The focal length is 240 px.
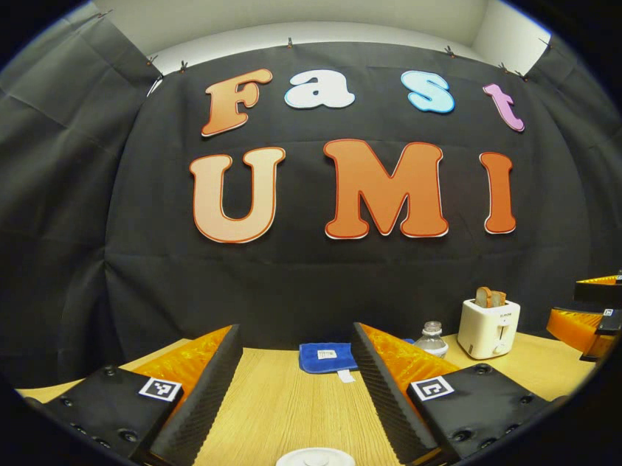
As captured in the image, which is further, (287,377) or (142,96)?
(142,96)

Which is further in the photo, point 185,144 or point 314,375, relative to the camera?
point 185,144

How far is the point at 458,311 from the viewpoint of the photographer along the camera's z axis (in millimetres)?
604

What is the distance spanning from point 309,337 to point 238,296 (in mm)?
255

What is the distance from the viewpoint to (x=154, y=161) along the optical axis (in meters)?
0.637

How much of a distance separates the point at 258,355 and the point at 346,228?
1.642 ft

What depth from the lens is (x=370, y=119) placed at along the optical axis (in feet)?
2.161

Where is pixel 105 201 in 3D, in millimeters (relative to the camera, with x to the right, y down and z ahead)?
(-683, -118, 564)

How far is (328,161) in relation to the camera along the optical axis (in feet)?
2.159

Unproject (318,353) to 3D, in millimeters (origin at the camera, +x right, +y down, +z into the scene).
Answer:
(27, 388, 590)

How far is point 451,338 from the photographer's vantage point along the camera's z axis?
0.614m

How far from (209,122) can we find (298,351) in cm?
90.0

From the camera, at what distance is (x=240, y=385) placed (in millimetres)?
416

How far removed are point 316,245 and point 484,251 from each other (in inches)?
21.09

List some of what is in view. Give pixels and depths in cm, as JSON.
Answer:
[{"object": "wooden table", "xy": [279, 408], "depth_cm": 33.6}]

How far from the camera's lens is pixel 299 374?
0.502 metres

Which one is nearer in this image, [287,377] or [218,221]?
[287,377]

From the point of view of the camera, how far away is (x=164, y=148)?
0.646 metres
